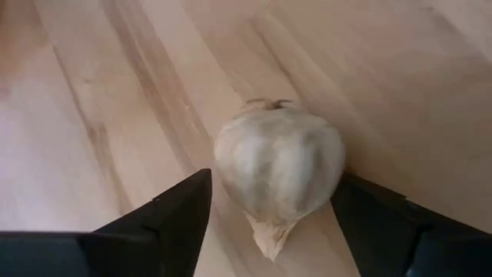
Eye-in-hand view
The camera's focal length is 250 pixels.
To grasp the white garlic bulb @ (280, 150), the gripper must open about 0.046 m.
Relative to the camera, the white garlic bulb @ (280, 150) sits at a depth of 0.082 m.
